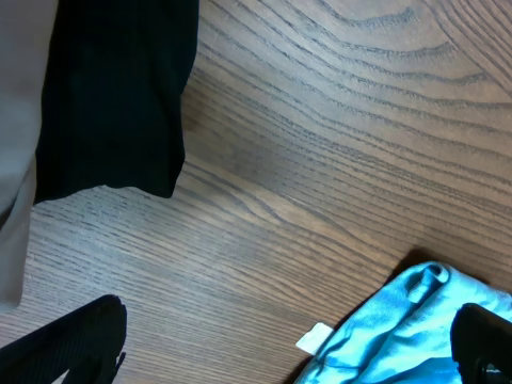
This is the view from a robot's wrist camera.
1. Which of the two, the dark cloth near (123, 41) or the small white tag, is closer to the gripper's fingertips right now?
The dark cloth
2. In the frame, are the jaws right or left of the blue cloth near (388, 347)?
Left
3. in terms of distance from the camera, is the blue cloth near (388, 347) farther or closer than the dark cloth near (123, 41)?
Farther
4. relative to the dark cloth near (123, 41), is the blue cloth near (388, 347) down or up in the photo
Down
